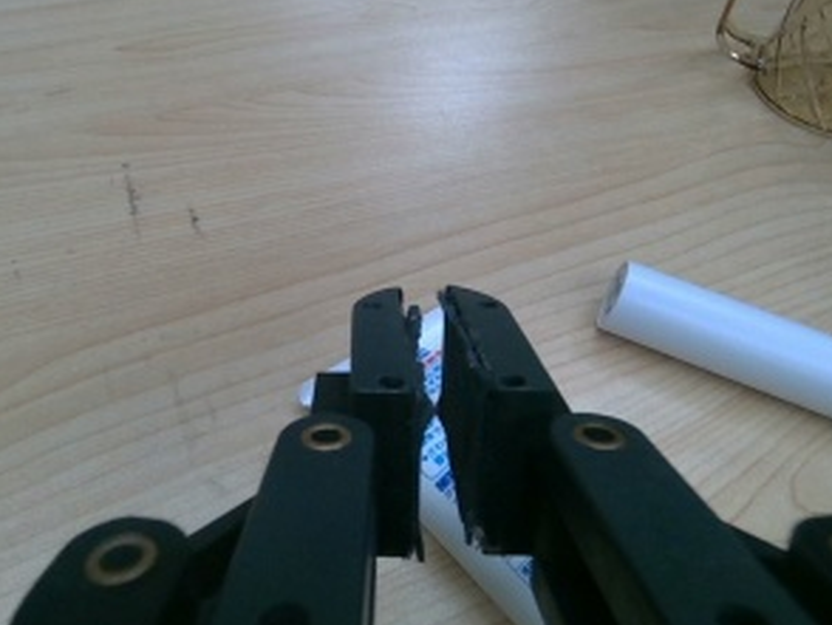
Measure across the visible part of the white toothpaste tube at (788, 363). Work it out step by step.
Actual size ~ 2.4 cm
Endpoints: (776, 395), (803, 326)
Size in pixels = sqrt((803 - 776)**2 + (395 - 326)**2) = 74 px
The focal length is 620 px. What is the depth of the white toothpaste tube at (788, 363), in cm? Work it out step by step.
Depth = focal length * actual size / size in pixels = 620 * 2.4 / 74 = 20.1 cm
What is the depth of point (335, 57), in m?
0.299
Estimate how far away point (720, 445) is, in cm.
19.5
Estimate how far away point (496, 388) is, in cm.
7.2
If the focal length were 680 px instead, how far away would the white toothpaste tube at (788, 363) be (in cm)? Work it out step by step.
Depth = focal length * actual size / size in pixels = 680 * 2.4 / 74 = 22.1 cm
